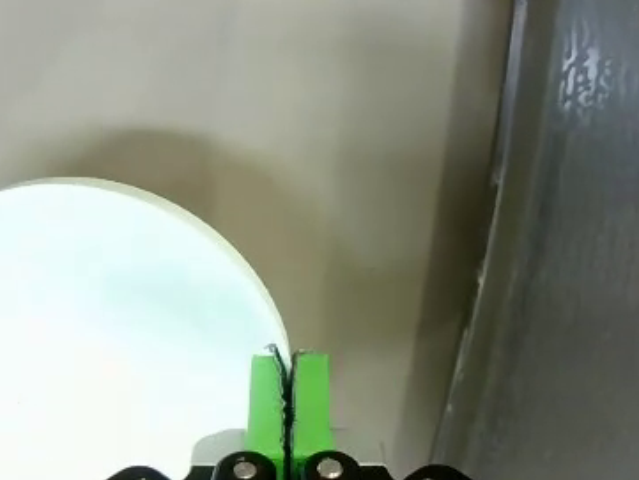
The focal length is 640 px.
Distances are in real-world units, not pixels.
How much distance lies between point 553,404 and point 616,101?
10.1 cm

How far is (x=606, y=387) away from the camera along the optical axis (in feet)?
0.65

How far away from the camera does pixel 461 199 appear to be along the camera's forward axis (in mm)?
182

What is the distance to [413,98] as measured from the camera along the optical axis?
17.2 centimetres

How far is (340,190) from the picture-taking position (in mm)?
183

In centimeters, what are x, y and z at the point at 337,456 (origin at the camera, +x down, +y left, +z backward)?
(3.6, -0.3, -10.4)

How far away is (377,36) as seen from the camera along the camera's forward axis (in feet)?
0.55

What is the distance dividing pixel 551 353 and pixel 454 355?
3.2cm

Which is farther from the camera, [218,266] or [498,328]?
[498,328]

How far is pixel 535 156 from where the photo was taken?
0.563 ft

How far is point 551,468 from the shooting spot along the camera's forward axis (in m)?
0.21

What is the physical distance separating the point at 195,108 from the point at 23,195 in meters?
0.06

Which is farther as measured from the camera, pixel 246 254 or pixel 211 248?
pixel 246 254

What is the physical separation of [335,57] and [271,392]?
91mm

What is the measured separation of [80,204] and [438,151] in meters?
0.10

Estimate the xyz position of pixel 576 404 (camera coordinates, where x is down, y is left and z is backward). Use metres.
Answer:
(0.056, -0.087, -0.202)

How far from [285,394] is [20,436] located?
0.10 meters

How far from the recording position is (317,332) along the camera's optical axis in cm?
20.0

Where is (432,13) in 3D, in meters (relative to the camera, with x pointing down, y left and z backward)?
(-0.060, -0.031, -0.163)

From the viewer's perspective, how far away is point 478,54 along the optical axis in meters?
0.17
